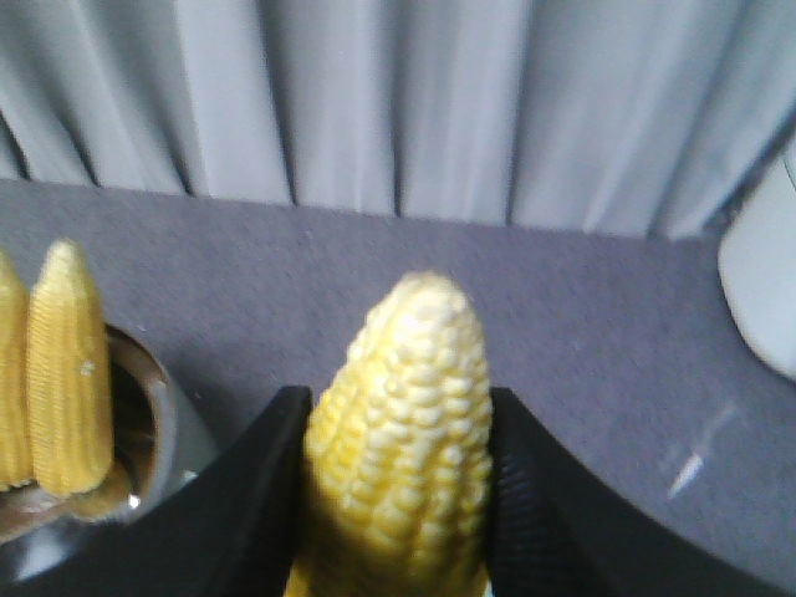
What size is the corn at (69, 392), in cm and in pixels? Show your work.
Physical span ≈ 17.3 cm
Opposite edges: (63, 240), (73, 492)
Span in the image = sqrt((73 - 63)^2 + (492 - 240)^2) = 252 px
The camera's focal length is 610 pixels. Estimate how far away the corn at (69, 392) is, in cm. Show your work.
Depth = focal length * physical span / span in the image = 610 * 17.3 / 252 = 41.9 cm
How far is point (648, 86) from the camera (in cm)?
55.5
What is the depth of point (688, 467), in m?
0.51
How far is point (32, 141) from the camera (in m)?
0.71
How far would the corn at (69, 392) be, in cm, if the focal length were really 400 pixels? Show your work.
Depth = focal length * physical span / span in the image = 400 * 17.3 / 252 = 27.5 cm
